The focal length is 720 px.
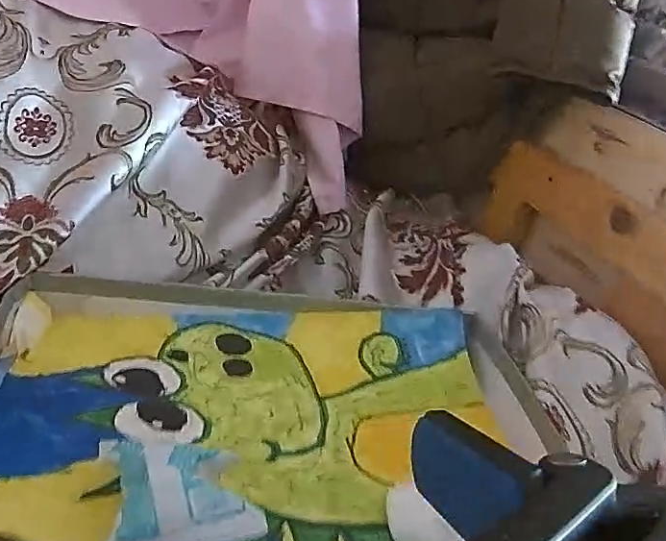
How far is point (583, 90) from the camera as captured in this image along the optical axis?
2.055ft

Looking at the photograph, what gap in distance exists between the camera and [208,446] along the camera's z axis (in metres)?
0.41

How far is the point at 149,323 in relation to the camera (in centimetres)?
50.2

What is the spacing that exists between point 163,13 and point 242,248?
0.41 metres

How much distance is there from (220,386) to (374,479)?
0.12m

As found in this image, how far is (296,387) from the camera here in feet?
1.59

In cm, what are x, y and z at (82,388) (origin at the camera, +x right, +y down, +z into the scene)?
(-15.8, 7.7, 43.4)

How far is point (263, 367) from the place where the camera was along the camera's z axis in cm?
49.5

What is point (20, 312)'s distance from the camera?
449 mm

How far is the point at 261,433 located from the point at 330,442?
4.4 centimetres

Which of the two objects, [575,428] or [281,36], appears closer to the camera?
[575,428]

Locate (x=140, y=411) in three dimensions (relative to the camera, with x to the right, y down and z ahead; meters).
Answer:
(-0.117, 0.089, 0.430)

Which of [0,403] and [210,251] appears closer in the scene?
[0,403]

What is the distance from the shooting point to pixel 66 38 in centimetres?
62.0

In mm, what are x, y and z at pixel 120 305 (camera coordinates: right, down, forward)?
(-152, 26, 502)

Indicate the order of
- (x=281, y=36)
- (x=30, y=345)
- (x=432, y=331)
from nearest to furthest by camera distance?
(x=30, y=345), (x=432, y=331), (x=281, y=36)

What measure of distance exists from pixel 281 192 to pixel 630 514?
0.58 meters

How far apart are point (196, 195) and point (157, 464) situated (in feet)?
0.99

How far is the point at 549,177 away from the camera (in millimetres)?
700

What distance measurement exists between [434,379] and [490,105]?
33.4 centimetres

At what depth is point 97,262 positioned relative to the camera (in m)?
0.52

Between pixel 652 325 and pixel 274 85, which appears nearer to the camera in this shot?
pixel 652 325

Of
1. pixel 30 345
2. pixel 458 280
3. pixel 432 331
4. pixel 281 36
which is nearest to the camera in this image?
pixel 30 345
